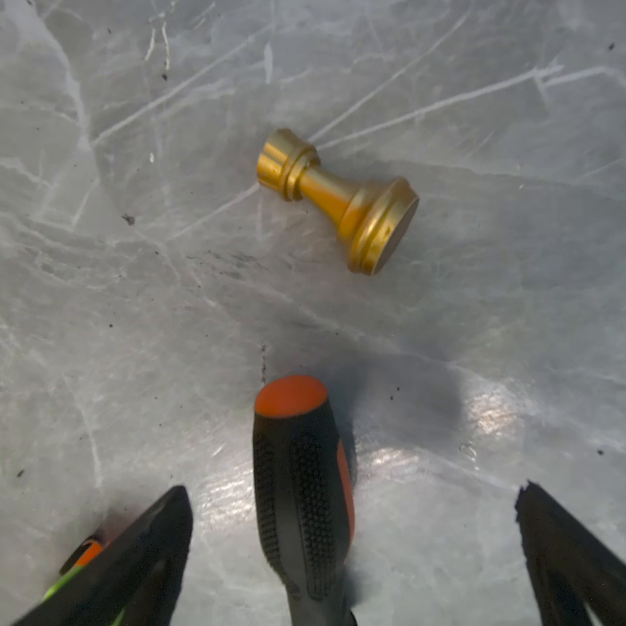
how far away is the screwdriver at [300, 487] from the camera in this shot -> 10.2 cm
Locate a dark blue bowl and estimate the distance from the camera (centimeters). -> Can't see any dark blue bowl
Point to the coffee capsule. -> Not in the image
